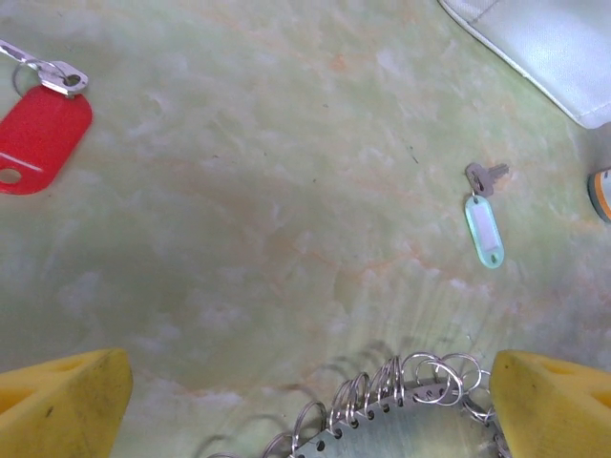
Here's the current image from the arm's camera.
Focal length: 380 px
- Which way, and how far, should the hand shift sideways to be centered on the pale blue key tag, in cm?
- Right: 10.9 centimetres.
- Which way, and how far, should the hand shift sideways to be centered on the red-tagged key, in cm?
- Left: 9.3 centimetres.
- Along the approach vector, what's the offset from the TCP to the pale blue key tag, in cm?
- 15.3 centimetres.
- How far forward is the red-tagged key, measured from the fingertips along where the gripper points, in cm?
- 6.2 centimetres.
